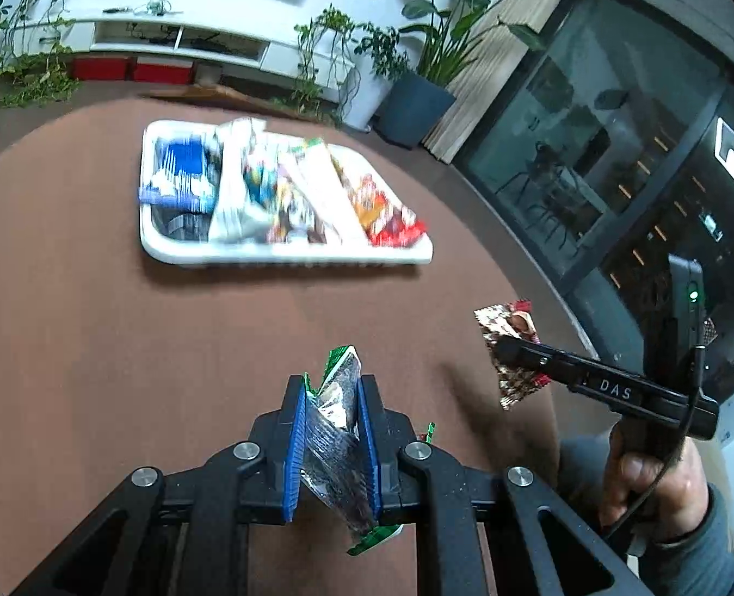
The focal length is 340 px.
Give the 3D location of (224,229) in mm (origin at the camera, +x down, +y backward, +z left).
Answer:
(-52, -232, 106)

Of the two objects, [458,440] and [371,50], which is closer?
[458,440]

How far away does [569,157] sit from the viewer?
2349mm

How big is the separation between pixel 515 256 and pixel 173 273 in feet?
7.932

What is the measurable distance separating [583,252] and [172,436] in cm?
298.9

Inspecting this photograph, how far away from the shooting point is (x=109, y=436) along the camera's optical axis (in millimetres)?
129

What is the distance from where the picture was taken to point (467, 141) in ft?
9.240

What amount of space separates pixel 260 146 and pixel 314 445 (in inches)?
11.49

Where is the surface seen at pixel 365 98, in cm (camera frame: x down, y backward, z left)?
(-146.1, -214.0, -2.2)

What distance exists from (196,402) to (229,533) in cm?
14.9

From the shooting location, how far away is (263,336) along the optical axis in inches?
8.99

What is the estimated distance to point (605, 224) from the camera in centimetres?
223.8

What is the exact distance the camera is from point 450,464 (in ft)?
0.236

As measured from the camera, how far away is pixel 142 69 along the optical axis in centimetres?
135.5

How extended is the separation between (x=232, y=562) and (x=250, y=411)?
0.157 meters

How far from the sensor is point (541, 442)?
0.313 m

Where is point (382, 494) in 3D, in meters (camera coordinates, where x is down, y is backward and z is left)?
(0.044, -0.066, -0.004)

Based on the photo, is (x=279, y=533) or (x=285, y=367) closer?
(x=279, y=533)

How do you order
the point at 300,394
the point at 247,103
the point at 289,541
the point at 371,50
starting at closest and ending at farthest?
the point at 300,394, the point at 289,541, the point at 247,103, the point at 371,50

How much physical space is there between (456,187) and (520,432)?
8.402ft

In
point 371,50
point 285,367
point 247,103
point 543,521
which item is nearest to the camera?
point 543,521

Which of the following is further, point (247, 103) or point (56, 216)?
point (247, 103)

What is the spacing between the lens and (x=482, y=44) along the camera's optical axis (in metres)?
1.941
